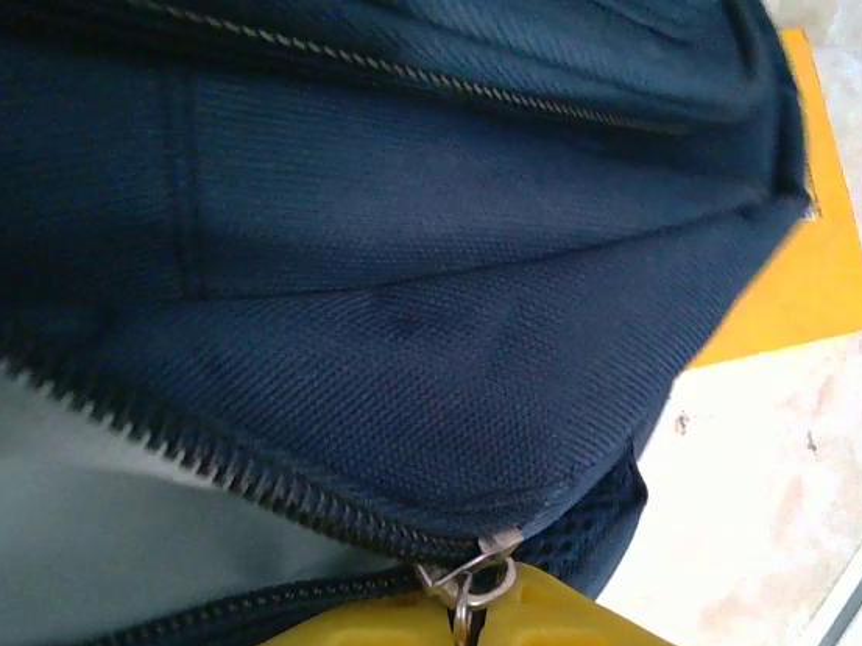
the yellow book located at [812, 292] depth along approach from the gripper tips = 7.4 inches
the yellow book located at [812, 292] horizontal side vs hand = right
